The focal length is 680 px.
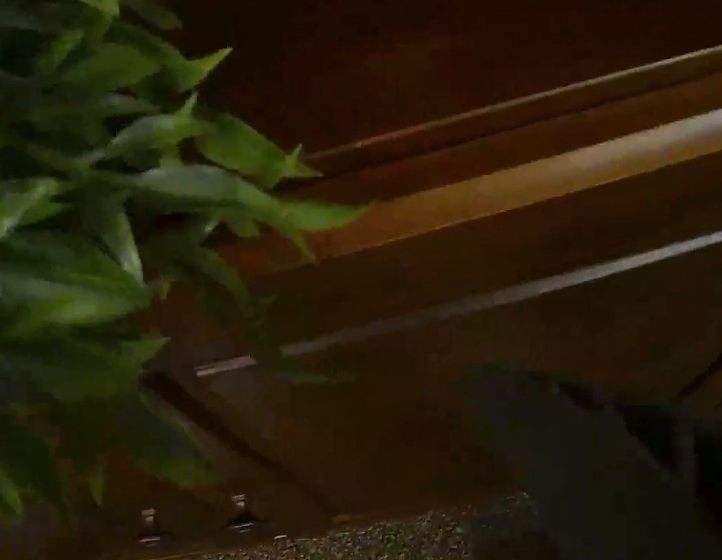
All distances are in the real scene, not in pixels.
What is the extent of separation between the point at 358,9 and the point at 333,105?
3.5 centimetres

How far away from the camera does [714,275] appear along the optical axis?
27.9 centimetres

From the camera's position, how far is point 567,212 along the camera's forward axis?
0.192 m

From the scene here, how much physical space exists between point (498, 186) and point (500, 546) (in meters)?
0.749

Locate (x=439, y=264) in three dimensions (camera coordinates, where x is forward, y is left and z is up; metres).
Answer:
(0.203, -0.023, 0.004)

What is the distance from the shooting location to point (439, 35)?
0.605 feet

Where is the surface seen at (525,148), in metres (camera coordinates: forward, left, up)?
(0.178, -0.043, 0.033)

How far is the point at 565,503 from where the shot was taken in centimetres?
9.8

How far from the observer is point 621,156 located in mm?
179

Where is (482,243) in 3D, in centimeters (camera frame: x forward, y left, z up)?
(19.6, -3.5, 1.0)

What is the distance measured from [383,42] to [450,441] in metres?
0.330

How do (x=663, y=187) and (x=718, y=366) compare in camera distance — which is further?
(x=718, y=366)

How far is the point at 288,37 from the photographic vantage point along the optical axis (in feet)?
0.624

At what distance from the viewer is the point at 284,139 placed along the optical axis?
177mm

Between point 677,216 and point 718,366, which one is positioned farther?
point 718,366

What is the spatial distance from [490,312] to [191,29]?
0.143 metres

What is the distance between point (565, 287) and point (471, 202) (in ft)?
0.278

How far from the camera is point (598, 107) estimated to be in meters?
0.179

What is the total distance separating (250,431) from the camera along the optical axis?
33.0 cm

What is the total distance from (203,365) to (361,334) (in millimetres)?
56
